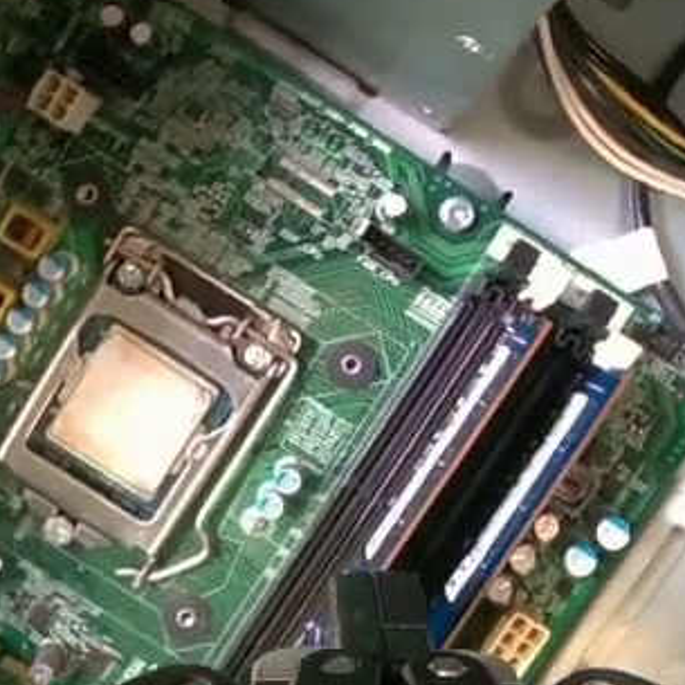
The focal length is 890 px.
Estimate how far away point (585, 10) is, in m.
0.214
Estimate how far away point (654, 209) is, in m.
0.217
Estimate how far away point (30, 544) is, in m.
0.219
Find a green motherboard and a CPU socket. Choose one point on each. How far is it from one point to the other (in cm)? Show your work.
Green motherboard: pixel (64, 326), depth ~ 21.0 cm
CPU socket: pixel (149, 409), depth ~ 21.0 cm
Gap across the image ~ 2.8 cm
Depth gap = 21.0 - 21.0 = 0.0 cm
Straight-line distance = sqrt(gap across the image**2 + depth gap**2) = sqrt(2.8**2 + 0.0**2) = 2.8 cm
